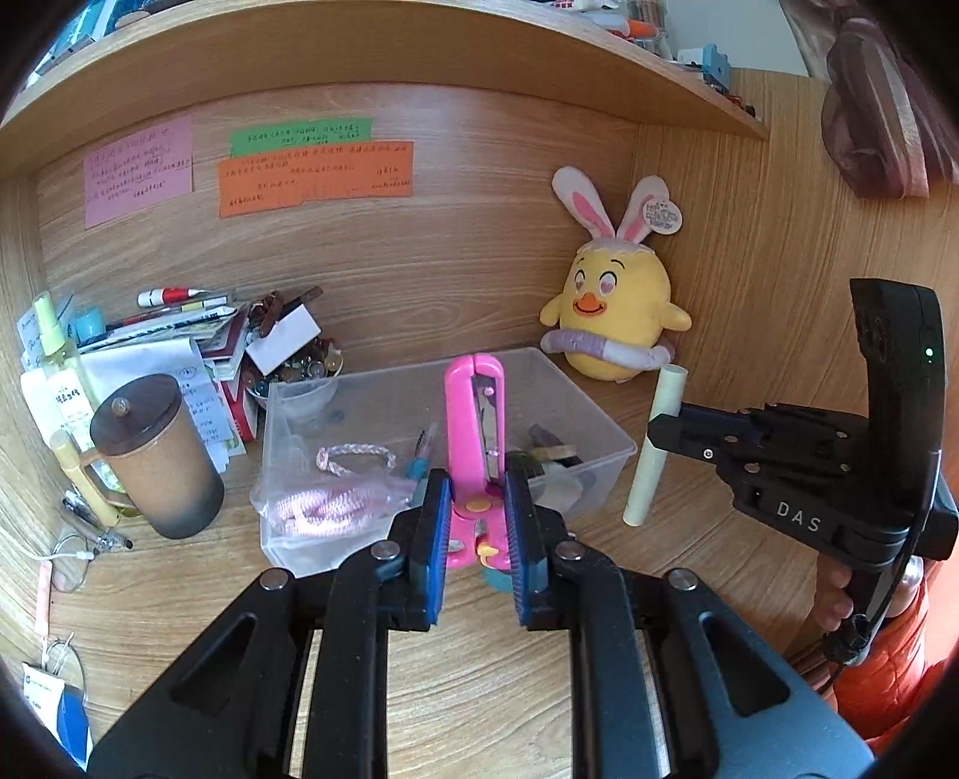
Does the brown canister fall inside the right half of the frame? No
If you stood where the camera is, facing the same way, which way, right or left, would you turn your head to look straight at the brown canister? Left
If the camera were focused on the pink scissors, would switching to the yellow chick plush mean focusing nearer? No
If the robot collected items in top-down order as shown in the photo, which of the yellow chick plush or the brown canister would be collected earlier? The yellow chick plush
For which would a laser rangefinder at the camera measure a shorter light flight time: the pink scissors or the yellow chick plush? The pink scissors
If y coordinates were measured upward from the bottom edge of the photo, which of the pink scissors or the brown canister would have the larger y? The pink scissors
